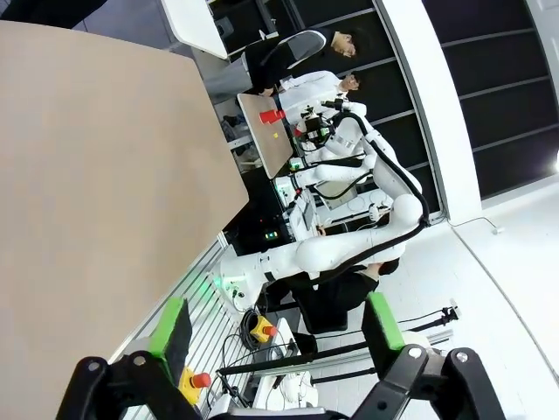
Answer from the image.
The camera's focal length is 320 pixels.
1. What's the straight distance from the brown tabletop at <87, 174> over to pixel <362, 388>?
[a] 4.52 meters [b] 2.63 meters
b
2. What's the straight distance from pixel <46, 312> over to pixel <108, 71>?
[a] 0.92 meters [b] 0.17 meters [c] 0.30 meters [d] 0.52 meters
d
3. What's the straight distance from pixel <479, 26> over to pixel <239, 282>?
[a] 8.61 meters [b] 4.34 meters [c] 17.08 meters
b
